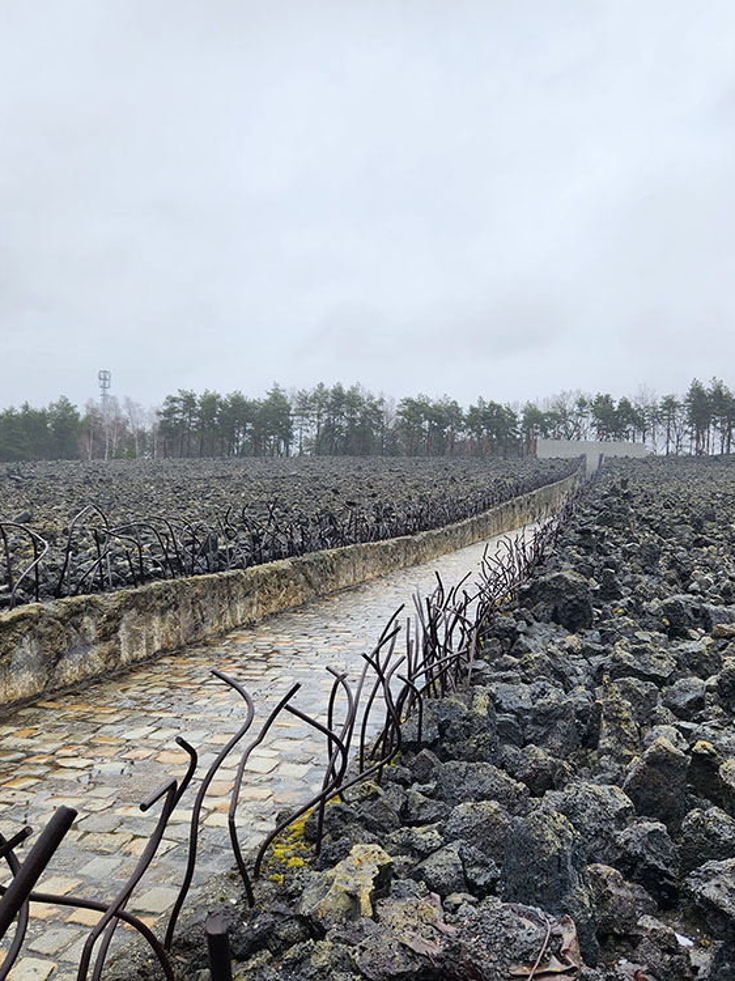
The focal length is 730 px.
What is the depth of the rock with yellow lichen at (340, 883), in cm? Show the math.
Edge pixels: (304, 916), (382, 847)
Physical span ≈ 29.3 cm
Span in the image = √((382 − 304)² + (916 − 847)²) = 104 px
Distance from the camera = focal length × physical span ÷ span in the image = 730 × 29.3 ÷ 104 = 205.7 cm
